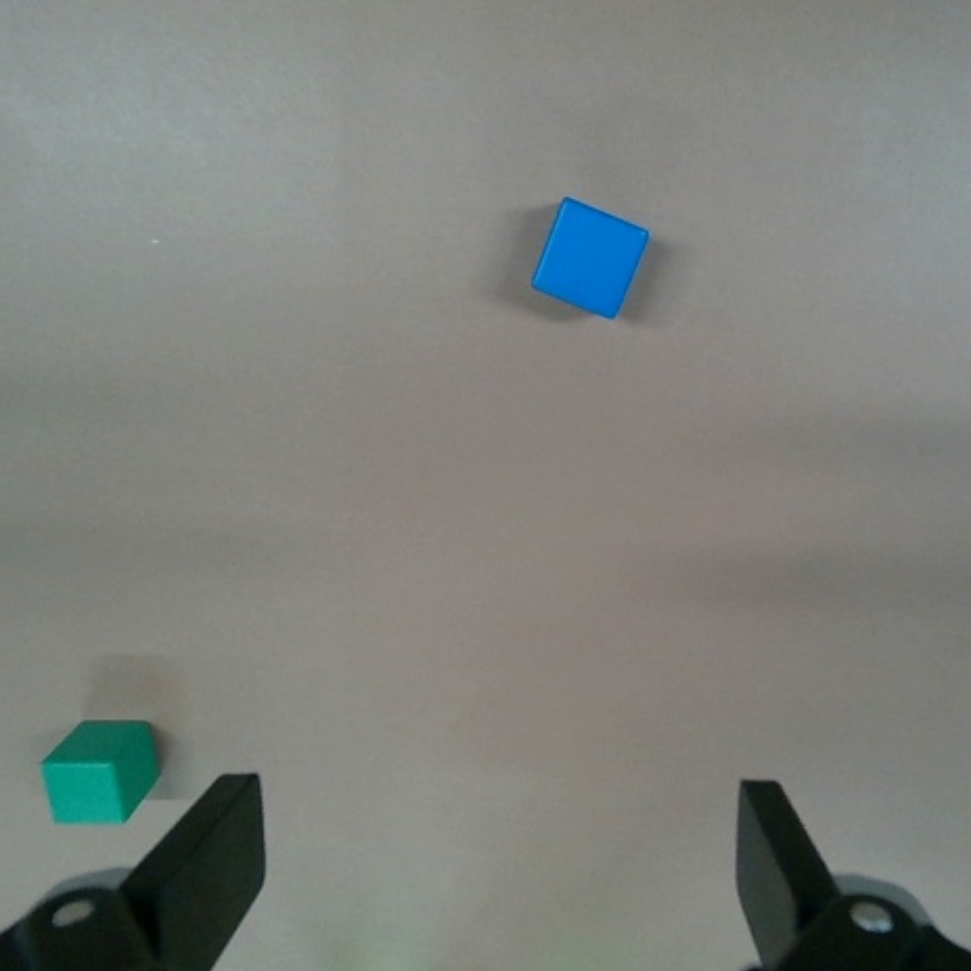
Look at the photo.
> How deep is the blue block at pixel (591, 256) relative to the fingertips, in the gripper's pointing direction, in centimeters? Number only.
29
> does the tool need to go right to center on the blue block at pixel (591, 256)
yep
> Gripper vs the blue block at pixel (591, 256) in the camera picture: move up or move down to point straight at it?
up
